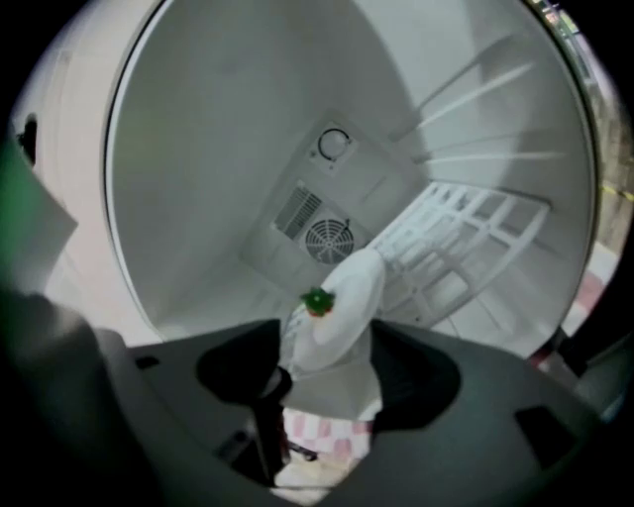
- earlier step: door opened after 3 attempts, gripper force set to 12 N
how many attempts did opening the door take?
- 3 attempts
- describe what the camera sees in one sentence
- A gripper holds a white plate-like item with a small green and orange-red object on it, inside a white fridge-like compartment with a wire-style shelf and a fan grille.
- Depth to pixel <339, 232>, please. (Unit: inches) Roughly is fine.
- 9 inches
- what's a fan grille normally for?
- It lets air through while keeping things away from the fan blades.
